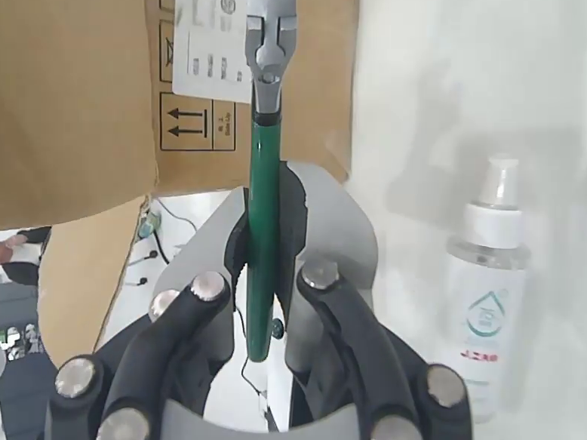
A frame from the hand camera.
> Can you estimate how far the green-handled steel wrench at 270,19 is from the bottle at 488,260 (centimeters)?
15.6 centimeters
> The length of the bottle is what (centimeters)?
14.6 centimeters
> So how far away from us is the bottle in this picture (centimeters)?
17.3 centimeters
